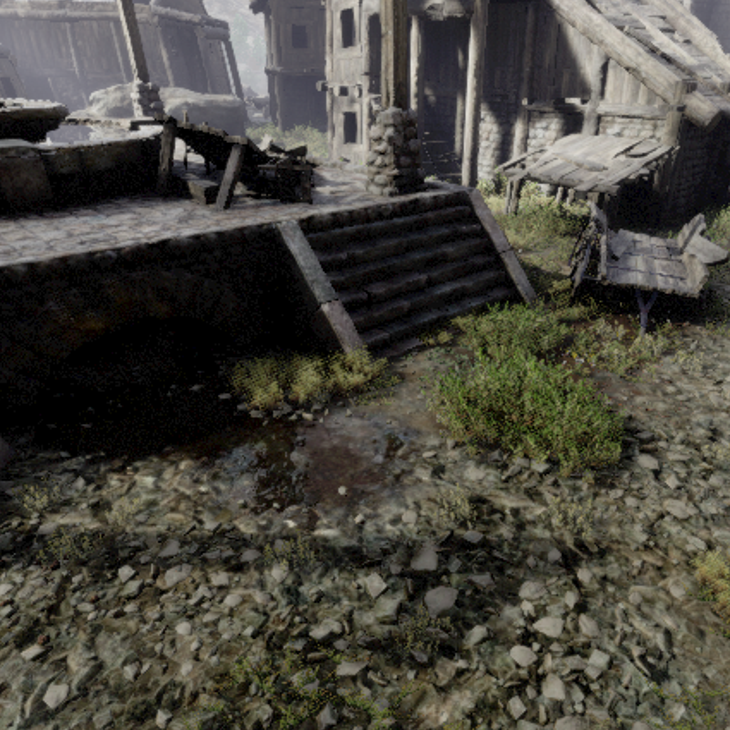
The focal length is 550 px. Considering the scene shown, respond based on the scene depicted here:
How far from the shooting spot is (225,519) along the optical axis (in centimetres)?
487

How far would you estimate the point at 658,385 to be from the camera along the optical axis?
6.73 meters

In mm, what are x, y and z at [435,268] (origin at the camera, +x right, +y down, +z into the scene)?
(1160, -1471, 8887)

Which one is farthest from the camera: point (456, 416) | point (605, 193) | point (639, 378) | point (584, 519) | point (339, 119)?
point (339, 119)

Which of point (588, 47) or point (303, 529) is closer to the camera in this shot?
point (303, 529)

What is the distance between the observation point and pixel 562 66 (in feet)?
52.4

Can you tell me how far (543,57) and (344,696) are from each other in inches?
699

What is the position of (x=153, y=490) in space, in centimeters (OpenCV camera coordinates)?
(-193, 120, 529)

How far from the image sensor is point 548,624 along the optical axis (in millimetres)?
3634

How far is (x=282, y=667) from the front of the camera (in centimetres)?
353

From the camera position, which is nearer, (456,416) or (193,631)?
(193,631)

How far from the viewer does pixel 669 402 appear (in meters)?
6.34

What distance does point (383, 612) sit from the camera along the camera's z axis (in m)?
3.80

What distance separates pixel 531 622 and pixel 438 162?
57.2ft

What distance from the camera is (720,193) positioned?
1639 cm

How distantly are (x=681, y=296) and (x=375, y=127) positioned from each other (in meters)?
5.63

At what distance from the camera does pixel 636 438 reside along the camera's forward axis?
5687 mm

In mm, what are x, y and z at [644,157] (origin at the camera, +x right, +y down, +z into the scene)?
(6903, -5025, 13437)

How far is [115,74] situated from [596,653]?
38.0 m

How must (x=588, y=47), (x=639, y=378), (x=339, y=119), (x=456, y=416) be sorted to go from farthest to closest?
(x=339, y=119), (x=588, y=47), (x=639, y=378), (x=456, y=416)

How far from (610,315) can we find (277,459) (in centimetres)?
616

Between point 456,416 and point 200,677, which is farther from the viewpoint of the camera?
point 456,416

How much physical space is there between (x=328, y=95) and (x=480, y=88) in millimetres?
6926
